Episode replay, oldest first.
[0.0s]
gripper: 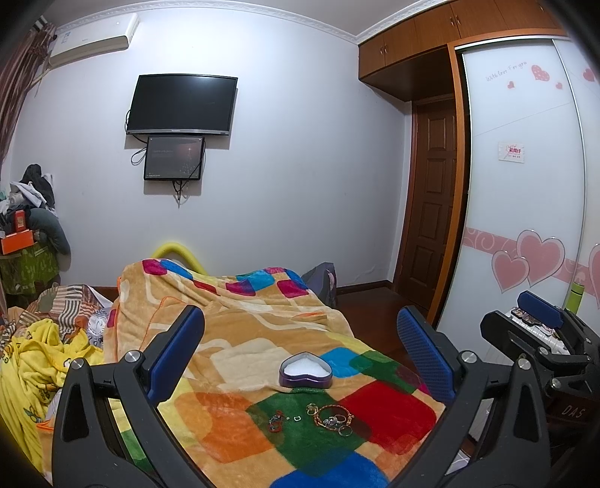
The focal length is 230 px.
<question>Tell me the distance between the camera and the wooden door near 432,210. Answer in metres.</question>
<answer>~1.85 metres.</answer>
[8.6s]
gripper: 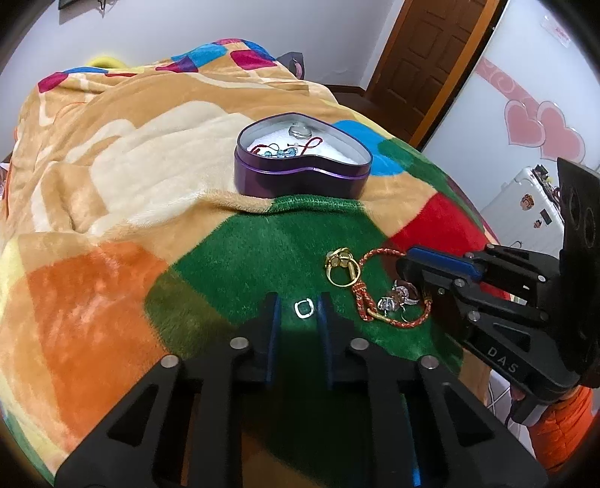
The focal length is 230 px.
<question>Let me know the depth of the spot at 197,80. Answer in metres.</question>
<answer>~0.23 metres.</answer>
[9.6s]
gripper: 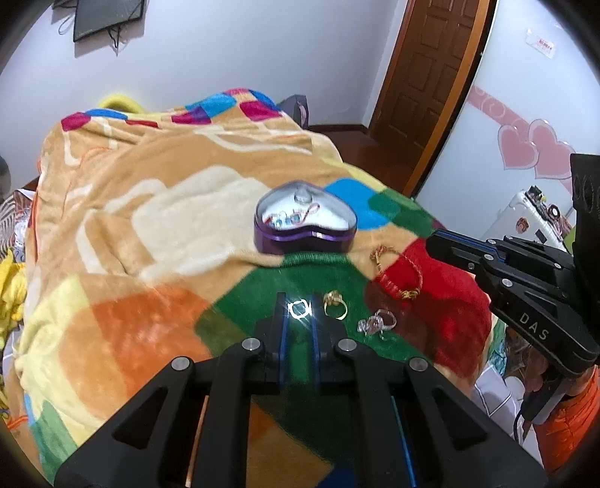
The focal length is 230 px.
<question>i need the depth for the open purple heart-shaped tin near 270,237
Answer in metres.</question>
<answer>~0.20 metres.</answer>
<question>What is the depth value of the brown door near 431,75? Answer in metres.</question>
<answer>~1.22 metres.</answer>
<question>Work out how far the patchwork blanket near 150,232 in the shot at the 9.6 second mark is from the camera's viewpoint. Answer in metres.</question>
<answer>~0.21 metres.</answer>
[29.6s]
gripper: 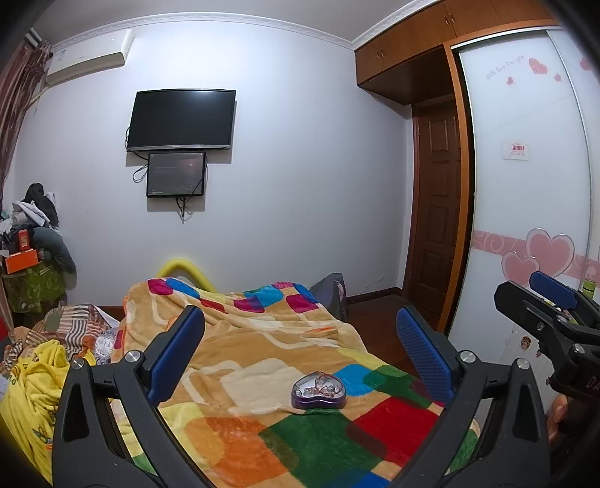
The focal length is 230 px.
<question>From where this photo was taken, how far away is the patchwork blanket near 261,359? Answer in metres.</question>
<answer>~0.48 metres.</answer>
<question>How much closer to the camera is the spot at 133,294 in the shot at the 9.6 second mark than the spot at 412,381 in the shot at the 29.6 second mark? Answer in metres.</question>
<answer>0.26 metres.</answer>
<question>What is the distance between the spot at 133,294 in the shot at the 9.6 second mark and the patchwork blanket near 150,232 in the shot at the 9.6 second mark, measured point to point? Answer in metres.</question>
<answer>~0.09 metres.</answer>
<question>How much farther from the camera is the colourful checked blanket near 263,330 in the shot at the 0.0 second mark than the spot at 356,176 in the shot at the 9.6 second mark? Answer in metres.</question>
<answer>0.19 metres.</answer>
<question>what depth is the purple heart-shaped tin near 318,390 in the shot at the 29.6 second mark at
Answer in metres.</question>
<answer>~0.38 metres.</answer>
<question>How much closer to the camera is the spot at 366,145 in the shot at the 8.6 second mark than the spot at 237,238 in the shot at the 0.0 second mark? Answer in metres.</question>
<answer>1.38 metres.</answer>
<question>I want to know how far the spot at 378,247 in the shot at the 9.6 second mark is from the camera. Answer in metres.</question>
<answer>~0.24 metres.</answer>
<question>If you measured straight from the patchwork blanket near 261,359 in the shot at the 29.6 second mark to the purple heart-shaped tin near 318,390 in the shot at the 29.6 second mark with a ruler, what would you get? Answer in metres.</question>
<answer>~0.16 metres.</answer>
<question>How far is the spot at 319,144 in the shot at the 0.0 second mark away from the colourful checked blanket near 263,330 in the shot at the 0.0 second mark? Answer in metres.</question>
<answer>~1.54 metres.</answer>
